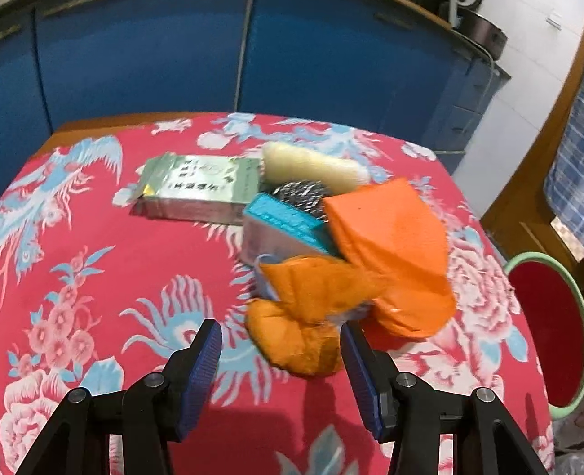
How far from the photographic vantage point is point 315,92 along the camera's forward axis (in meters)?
0.597

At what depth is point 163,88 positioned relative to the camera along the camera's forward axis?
0.420 metres

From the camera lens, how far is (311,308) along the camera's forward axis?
132 millimetres

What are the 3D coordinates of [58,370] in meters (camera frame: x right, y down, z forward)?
(-0.144, 0.079, 0.110)

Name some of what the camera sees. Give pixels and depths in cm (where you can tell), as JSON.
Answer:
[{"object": "crumpled orange plastic bag", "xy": [387, 252], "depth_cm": 13.2}, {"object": "table", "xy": [118, 270], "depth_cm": 16.5}, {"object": "pale yellow sponge", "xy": [312, 167], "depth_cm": 20.4}, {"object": "red bucket", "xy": [559, 329]}, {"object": "green-and-silver packet", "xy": [195, 189], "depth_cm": 19.3}, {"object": "teal-topped box", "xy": [284, 220], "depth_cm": 15.3}]

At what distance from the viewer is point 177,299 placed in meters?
0.162

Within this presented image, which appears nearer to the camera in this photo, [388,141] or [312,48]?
[388,141]

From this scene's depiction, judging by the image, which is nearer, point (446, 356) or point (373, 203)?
point (373, 203)

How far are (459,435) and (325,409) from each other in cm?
9.1

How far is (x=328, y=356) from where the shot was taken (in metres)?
0.138

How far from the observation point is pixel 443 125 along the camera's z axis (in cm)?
94.8

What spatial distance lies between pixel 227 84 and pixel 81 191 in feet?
1.273

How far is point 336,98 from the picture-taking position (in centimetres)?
63.7

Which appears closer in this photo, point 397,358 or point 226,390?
point 226,390

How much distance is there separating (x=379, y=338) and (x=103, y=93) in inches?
21.26

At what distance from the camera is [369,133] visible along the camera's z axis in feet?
1.212

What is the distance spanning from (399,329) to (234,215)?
13.7 cm

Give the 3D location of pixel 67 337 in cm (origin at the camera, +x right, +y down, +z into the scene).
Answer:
(-14.3, 6.2, 12.6)
